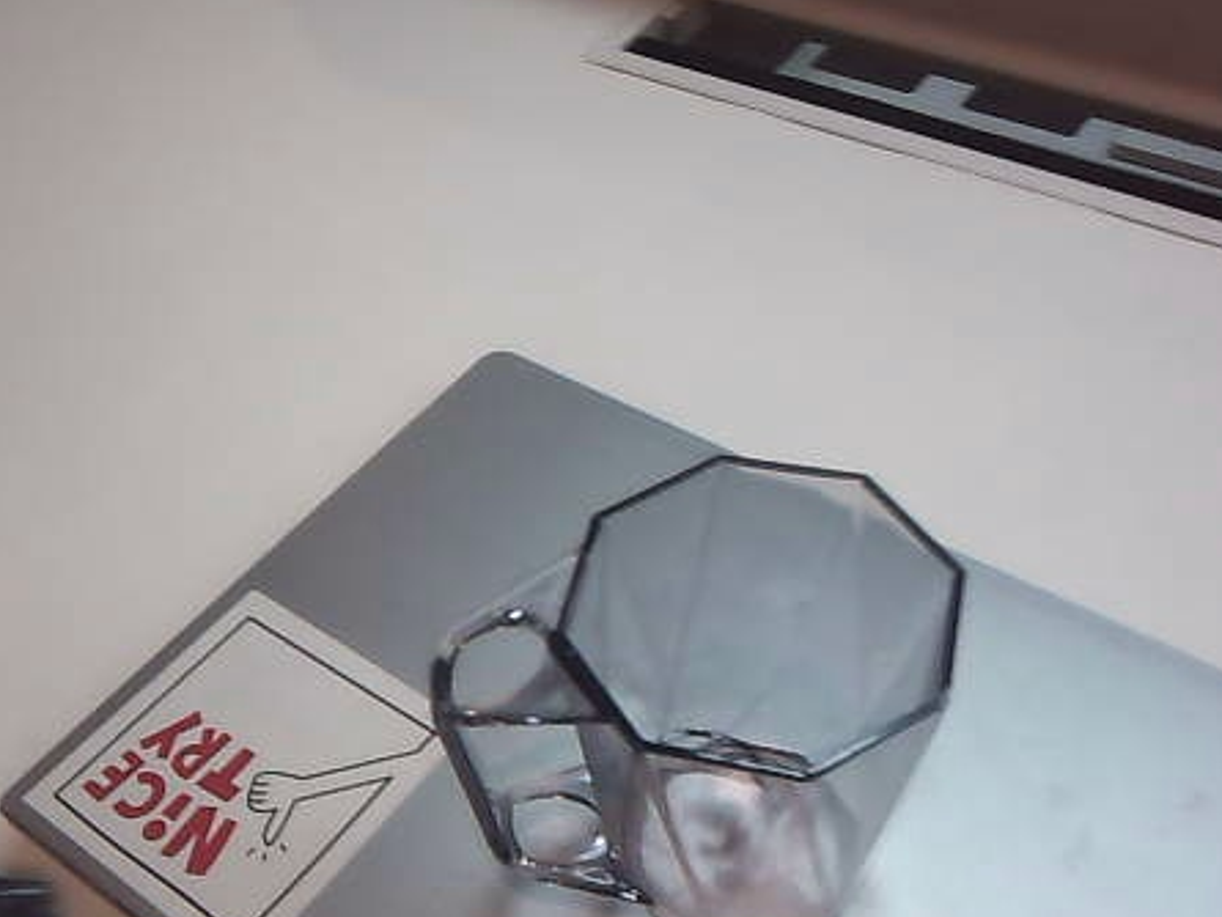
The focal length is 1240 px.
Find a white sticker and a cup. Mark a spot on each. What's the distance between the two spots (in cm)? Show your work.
White sticker: at (248, 770), depth ≈ 35.4 cm
Cup: at (687, 720), depth ≈ 34.9 cm
Offset in the image plane ≈ 12.5 cm
Depth offset = 35.4 − 34.9 = 0.5 cm
Straight-line distance = √(offset in the image plane² + depth offset²) = √(12.5² + 0.5²) = 12.5 cm
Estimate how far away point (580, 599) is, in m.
0.261
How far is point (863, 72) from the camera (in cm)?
58.0
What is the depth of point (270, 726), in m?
0.363
